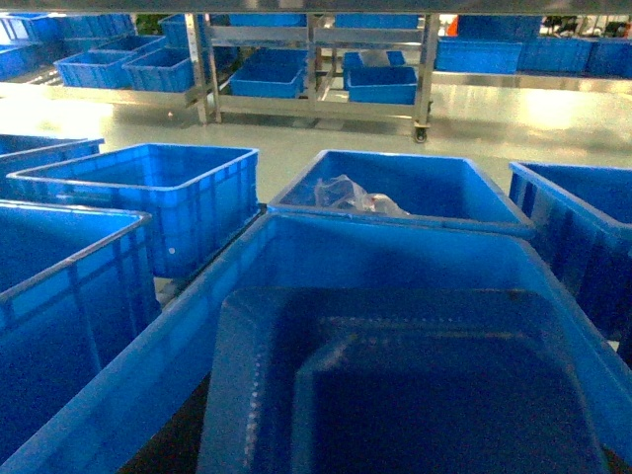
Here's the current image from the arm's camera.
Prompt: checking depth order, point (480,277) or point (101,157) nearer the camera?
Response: point (480,277)

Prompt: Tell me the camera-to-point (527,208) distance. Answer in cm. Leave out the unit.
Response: 78.1

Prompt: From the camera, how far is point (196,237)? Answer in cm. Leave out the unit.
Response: 69.8

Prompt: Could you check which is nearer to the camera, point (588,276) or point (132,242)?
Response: point (132,242)

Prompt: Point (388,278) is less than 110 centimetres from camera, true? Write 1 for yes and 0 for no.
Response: 1

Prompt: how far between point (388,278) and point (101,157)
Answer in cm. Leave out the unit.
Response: 71.0

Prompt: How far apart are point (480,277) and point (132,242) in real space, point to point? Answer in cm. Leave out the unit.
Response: 42.2

